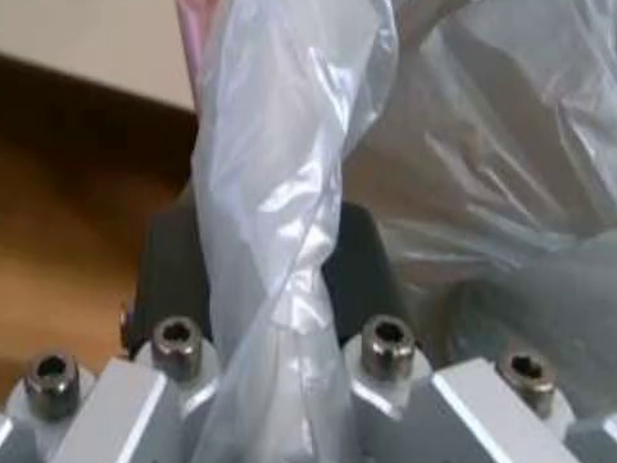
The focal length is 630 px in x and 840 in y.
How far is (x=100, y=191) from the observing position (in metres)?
0.590

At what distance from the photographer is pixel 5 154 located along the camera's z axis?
55.5cm

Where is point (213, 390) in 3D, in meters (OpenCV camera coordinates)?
(-0.015, 0.018, 0.097)

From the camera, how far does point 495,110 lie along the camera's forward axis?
0.174 m

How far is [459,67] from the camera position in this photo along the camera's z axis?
0.170m

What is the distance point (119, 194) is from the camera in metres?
0.601

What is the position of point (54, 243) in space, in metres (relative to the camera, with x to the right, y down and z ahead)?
(-0.225, 0.008, 0.529)

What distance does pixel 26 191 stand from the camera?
0.543 metres

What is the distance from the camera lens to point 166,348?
98 mm

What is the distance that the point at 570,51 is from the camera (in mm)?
170

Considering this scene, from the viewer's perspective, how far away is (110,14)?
1.048ft
